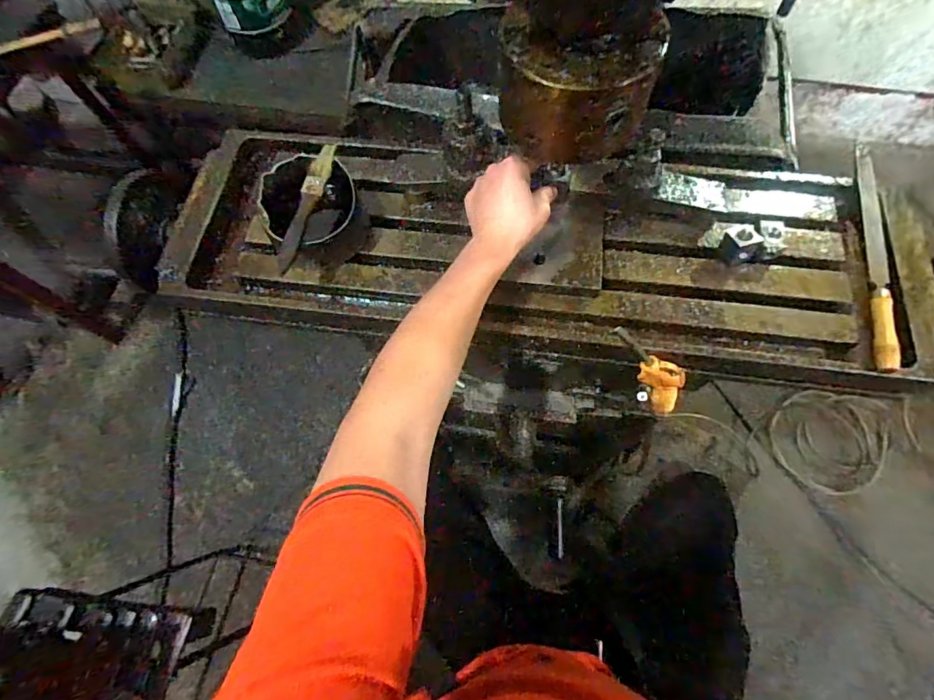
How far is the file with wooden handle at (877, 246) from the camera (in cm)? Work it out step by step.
Edge pixels: (867, 148), (889, 373)
Real span ≈ 23.9 cm
Apparent span = √((889 − 867)² + (373 − 148)²) = 226 px
Focal length ≈ 480 px
Distance from the camera = focal length × real span / apparent span = 480 × 23.9 / 226 = 50.8 cm
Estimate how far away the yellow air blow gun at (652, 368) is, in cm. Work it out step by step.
Edge pixels: (621, 326), (663, 415)
Real span ≈ 10.6 cm
Apparent span = √((663 − 621)² + (415 − 326)²) = 98 px
Distance from the camera = focal length × real span / apparent span = 480 × 10.6 / 98 = 51.9 cm
